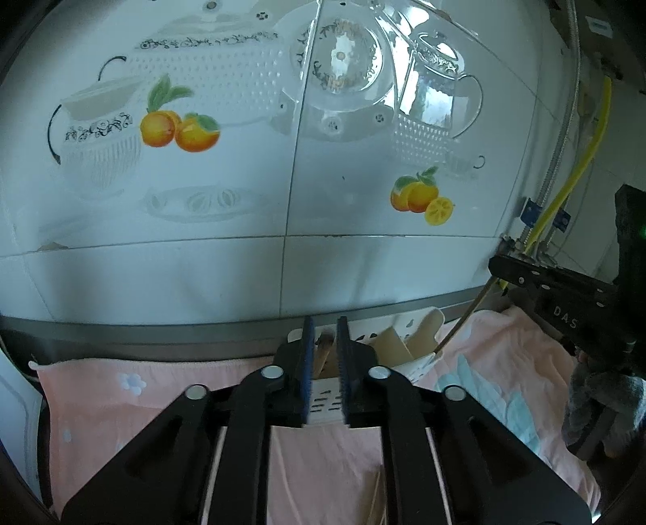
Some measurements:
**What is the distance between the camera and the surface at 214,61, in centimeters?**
Approx. 11.9 centimeters

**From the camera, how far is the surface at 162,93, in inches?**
Approx. 4.7 inches

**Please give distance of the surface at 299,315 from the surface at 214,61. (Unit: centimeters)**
Approx. 27.4 centimeters

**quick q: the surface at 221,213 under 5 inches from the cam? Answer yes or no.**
No

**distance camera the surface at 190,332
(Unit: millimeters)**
Approx. 241 millimeters

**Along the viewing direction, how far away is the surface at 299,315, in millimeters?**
Approx. 293 millimeters

